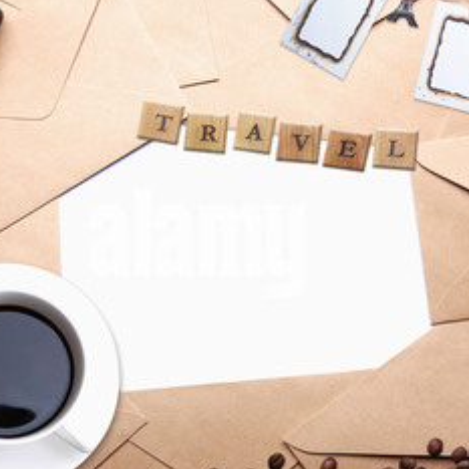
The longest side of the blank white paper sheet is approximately 23.7 centimeters.
